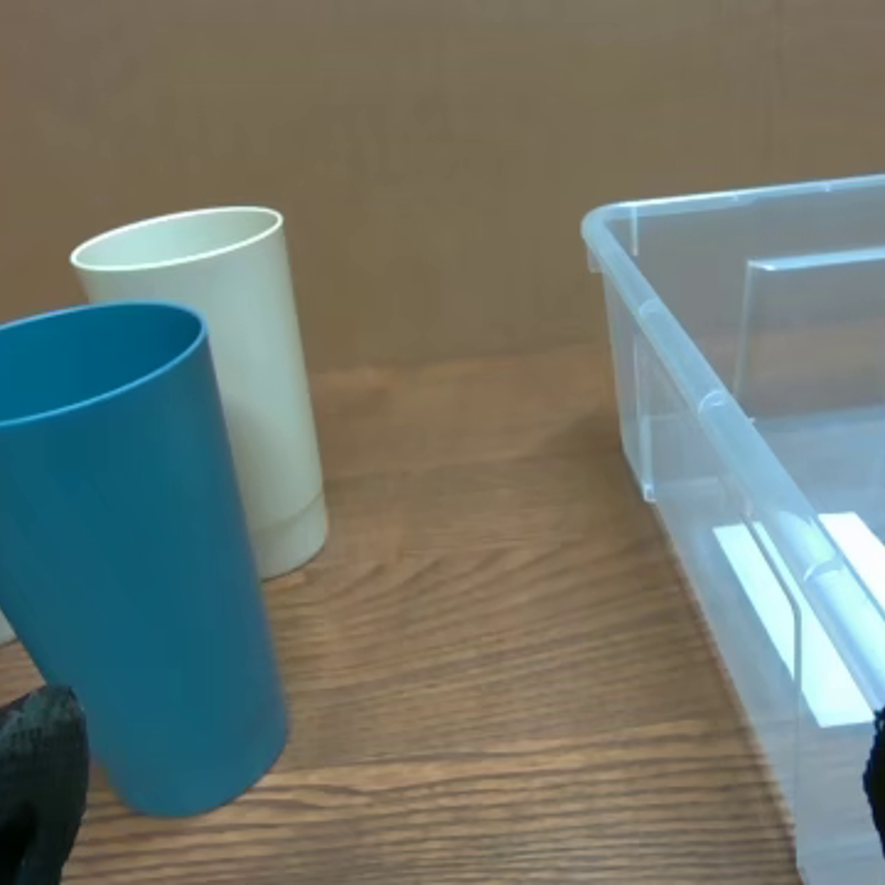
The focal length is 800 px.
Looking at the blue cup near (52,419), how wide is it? Approx. 7.6 centimetres
